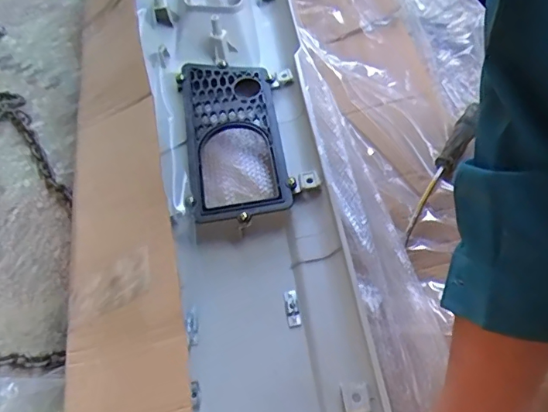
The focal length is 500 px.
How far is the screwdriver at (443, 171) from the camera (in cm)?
60.5
